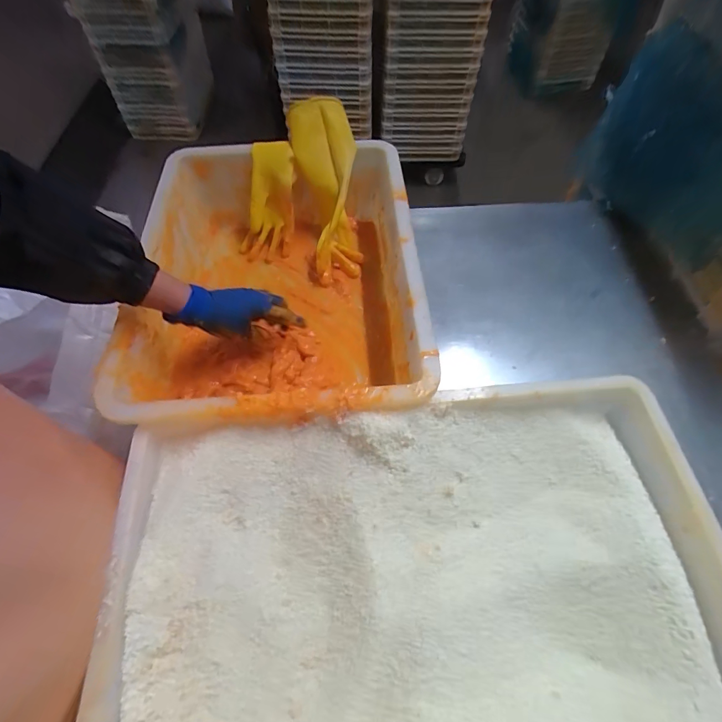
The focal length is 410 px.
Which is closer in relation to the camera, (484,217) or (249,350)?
(249,350)

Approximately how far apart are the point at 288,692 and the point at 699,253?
0.869 m

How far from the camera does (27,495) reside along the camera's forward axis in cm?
26.4

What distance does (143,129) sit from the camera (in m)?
2.370

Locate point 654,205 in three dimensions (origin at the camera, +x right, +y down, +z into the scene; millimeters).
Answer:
(546, -291, 773)

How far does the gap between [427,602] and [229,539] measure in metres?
0.213

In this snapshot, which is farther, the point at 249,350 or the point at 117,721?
the point at 249,350

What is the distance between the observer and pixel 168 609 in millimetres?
396

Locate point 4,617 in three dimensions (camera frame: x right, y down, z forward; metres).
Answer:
(-0.199, 0.143, 0.231)

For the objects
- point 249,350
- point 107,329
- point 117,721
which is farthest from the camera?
point 107,329

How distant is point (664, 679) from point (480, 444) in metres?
0.266

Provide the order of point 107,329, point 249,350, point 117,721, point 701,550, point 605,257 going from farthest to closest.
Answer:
point 605,257, point 107,329, point 249,350, point 701,550, point 117,721

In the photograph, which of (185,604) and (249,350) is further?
(249,350)

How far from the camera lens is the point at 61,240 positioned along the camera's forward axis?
0.387 meters

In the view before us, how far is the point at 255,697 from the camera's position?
0.396 meters

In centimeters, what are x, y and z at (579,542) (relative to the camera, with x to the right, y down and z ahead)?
(23.4, 19.5, 44.5)

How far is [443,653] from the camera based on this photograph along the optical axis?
0.393 m

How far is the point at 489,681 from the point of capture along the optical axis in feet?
1.274

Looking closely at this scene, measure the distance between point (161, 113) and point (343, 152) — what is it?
6.910 ft

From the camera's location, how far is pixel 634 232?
2.590 feet

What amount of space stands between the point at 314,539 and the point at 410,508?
0.109 metres

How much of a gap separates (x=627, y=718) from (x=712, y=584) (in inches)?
5.86

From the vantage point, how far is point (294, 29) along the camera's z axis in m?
1.507
